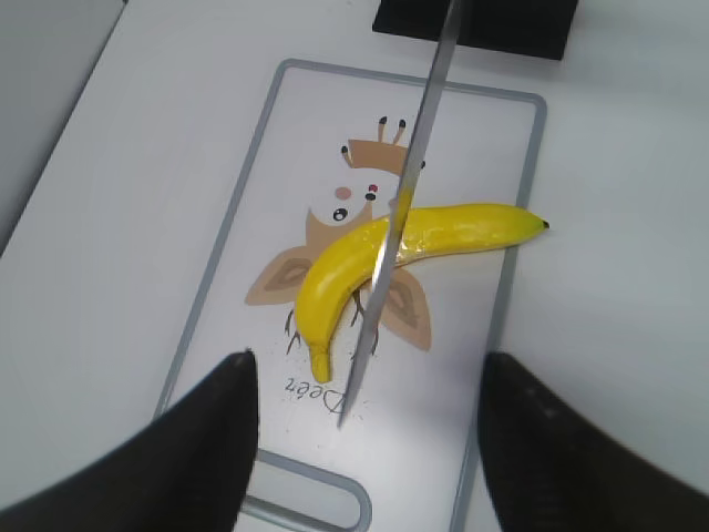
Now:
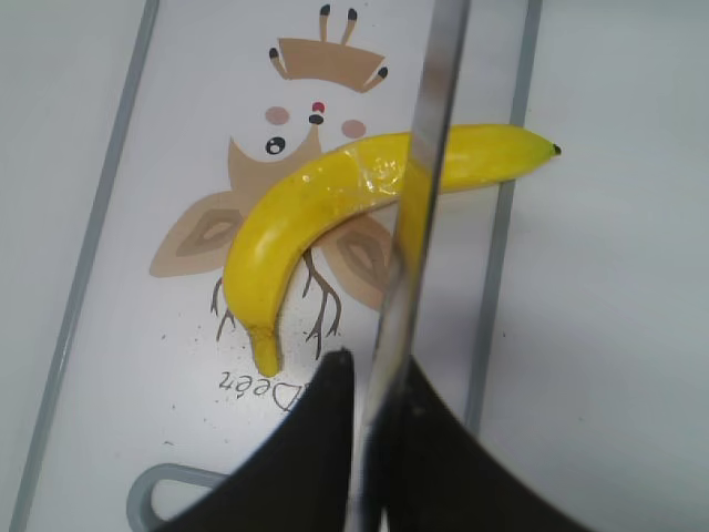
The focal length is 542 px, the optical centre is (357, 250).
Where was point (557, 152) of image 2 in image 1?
[546, 226]
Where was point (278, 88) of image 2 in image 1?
[345, 173]
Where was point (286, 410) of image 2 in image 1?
[332, 411]
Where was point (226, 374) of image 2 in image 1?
[291, 380]
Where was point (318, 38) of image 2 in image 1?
[376, 139]
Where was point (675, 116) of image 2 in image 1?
[652, 203]
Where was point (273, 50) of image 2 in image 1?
[344, 147]
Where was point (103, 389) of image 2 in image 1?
hidden
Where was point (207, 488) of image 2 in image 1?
[271, 464]
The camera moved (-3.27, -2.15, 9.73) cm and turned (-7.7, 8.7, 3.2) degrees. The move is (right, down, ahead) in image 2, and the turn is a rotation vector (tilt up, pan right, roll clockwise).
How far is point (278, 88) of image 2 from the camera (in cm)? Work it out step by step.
Same point in image 1: (345, 173)
Lens distortion: small
With the camera's turn undone = (345, 173) rotated by (7.7, -8.7, -3.2) degrees = (253, 98)
Disparity in x = 253 - 278 = -25 px
Pixels from centre = 253 - 357 = -104 px
Depth = (focal length * move right - pixels from centre * move ahead) / disparity = (542 * (-3.27) - (-104) * 9.73) / (-25) = (-1772.34 - (-1011.92)) / (-25) = -760.42 / (-25) = 30.4 cm
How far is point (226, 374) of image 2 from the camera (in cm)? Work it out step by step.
Same point in image 1: (291, 380)
Lens distortion: small
With the camera's turn undone = (291, 380) rotated by (7.7, -8.7, -3.2) degrees = (213, 313)
Disparity in y = 313 - 374 = -61 px
Pixels from centre = 313 - 250 = 63 px
Depth = (focal length * move down - pixels from centre * move ahead) / disparity = (542 * (-2.15) - 63 * 9.73) / (-61) = (-1165.3 - 612.99) / (-61) = -1778.29 / (-61) = 29.2 cm
